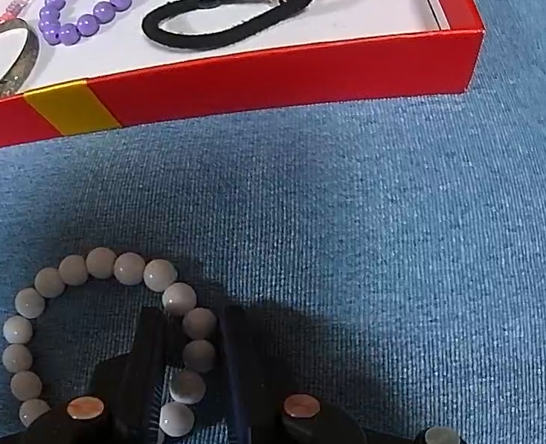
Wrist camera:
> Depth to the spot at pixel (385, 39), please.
roughly 124 mm
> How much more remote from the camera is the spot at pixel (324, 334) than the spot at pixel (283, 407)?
roughly 42 mm
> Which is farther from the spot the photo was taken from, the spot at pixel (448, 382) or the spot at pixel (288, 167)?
the spot at pixel (288, 167)
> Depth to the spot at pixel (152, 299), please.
roughly 130 mm
